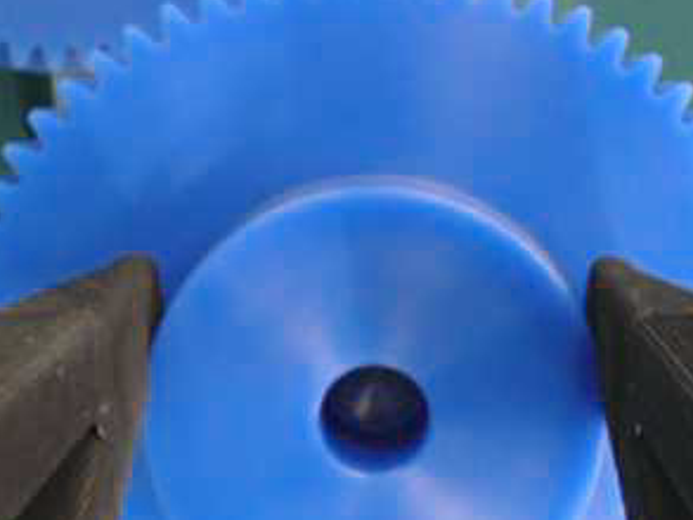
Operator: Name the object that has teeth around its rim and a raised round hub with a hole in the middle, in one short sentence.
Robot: It is a gear.
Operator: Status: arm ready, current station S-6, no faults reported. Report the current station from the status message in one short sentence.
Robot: The current station is S-6.
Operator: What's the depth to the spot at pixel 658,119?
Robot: 15.4 centimeters
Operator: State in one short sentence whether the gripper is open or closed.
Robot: The gripper is open, with its two fingers apart.
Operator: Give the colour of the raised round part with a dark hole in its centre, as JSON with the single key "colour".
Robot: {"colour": "blue"}
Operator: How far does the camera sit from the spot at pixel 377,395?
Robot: 15.7 centimeters
